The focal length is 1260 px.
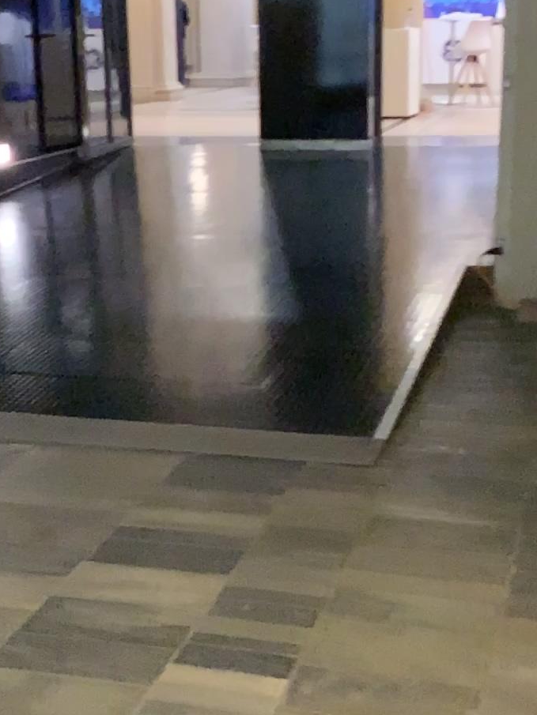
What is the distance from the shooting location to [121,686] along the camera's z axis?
9.78 feet

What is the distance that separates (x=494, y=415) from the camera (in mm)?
4904

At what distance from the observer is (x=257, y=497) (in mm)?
4157

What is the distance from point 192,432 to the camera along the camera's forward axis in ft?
15.7

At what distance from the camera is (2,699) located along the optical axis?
292cm

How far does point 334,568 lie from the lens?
11.9 ft
